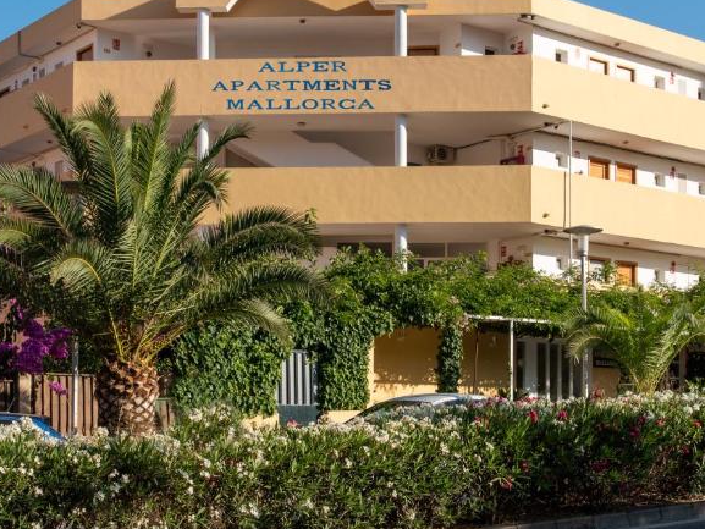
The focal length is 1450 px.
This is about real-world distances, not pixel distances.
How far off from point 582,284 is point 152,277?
16386 millimetres

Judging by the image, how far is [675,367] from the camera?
140 feet

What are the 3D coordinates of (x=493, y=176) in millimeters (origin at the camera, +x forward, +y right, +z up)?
(36349, 3511, 2202)

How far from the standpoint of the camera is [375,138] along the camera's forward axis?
39881 mm

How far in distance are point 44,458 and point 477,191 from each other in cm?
2565

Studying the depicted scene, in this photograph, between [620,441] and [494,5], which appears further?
[494,5]

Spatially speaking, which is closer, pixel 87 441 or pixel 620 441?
pixel 87 441

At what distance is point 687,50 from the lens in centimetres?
4252

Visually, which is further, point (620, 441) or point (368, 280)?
point (368, 280)

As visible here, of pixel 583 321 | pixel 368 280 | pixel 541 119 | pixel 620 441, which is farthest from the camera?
pixel 541 119

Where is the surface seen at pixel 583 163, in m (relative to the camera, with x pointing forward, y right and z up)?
(40.15, 6.37, 2.80)

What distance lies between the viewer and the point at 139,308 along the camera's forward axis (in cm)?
1981

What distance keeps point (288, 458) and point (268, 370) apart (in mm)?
17462

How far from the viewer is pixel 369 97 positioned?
3653 centimetres

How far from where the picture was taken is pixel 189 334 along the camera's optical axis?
2924cm

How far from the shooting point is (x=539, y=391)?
38.9 metres

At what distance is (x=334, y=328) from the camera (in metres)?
31.5

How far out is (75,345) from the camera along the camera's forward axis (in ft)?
89.0

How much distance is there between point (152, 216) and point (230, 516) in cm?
765

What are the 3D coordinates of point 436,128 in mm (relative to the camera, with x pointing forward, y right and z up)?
(39100, 2272, 3657)

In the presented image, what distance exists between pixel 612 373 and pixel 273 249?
835 inches

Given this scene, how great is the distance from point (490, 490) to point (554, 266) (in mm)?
24417

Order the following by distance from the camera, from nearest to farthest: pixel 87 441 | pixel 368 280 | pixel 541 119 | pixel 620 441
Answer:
pixel 87 441 < pixel 620 441 < pixel 368 280 < pixel 541 119
